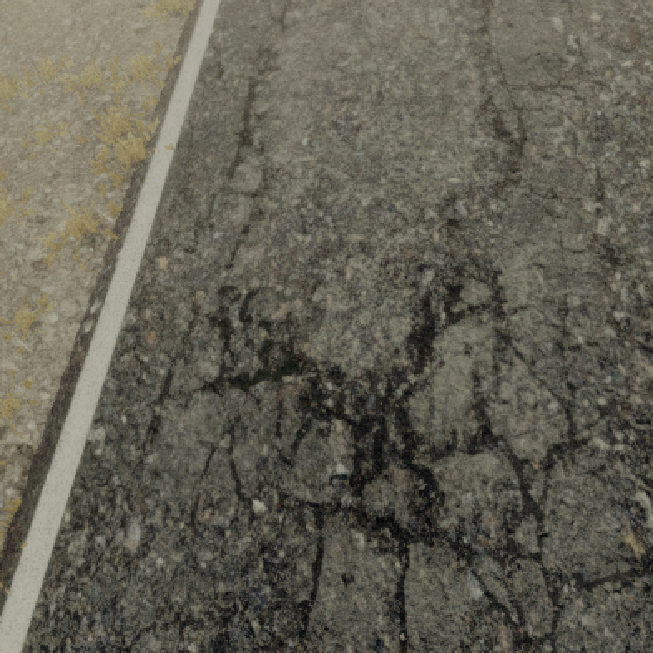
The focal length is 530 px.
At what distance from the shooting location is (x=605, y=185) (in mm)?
3303

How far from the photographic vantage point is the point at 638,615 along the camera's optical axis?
252 cm

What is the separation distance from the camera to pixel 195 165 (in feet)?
12.0

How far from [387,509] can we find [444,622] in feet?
1.58

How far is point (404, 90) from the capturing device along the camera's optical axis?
3.72 m

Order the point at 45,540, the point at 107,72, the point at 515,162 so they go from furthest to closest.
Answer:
the point at 107,72 > the point at 515,162 > the point at 45,540

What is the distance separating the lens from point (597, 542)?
2622 millimetres

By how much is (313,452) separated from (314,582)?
559 mm

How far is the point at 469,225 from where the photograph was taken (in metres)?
3.26

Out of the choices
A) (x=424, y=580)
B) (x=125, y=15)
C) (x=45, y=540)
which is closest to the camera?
(x=424, y=580)

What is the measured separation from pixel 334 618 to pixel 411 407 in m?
1.00

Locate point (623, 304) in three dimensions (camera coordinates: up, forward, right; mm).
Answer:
(143, 3017, 1593)

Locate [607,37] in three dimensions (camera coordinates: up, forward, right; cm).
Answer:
(213, 377, 205)

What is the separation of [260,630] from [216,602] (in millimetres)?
230

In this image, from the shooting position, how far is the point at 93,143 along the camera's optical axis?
398 cm

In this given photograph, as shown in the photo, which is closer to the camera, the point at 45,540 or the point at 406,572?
the point at 406,572

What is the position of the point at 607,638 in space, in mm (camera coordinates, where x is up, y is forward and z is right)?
(-1245, 2497, 1133)

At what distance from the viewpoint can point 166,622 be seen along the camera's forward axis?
263cm

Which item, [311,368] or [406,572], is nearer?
[406,572]

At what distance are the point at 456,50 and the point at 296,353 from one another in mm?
2618

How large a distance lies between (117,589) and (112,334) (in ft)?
4.37

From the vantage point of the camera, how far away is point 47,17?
466cm
